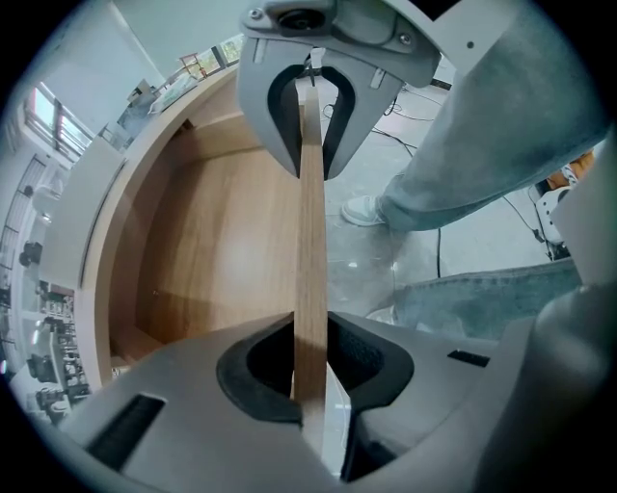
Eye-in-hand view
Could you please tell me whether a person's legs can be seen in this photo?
Yes, on the right.

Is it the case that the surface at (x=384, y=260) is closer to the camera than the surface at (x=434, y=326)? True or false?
False.

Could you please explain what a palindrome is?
A palindrome is a word or phrase that reads the same forwards and backwards, such as "level".

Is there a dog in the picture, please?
No, there isn't.

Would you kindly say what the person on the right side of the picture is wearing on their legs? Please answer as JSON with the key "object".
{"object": "blue jeans"}

